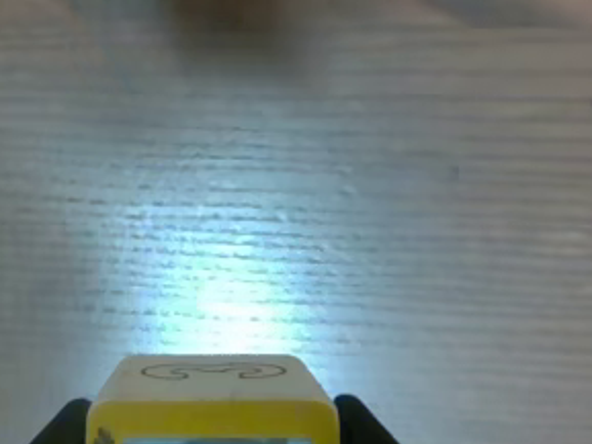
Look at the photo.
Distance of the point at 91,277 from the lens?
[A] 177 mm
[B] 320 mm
[A] 177 mm
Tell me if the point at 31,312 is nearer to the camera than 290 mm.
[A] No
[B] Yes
[B] Yes
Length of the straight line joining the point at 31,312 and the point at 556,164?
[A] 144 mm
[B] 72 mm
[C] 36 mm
[A] 144 mm
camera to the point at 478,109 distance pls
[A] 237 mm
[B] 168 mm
[B] 168 mm
